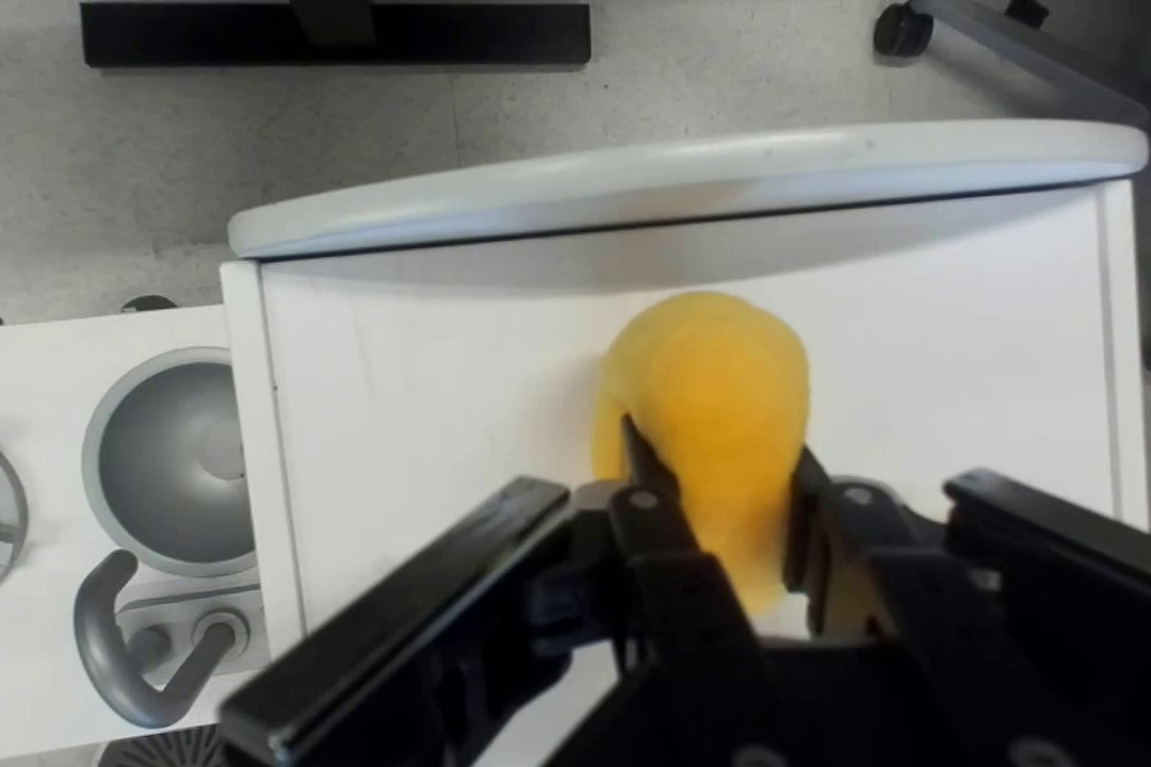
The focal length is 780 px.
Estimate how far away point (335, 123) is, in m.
0.980
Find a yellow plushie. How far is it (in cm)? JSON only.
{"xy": [714, 384], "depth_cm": 15.9}
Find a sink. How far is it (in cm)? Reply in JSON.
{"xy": [177, 458], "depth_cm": 58.5}
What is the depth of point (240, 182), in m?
0.966
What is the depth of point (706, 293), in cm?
17.9
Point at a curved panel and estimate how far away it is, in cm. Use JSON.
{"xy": [681, 177], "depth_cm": 16.0}
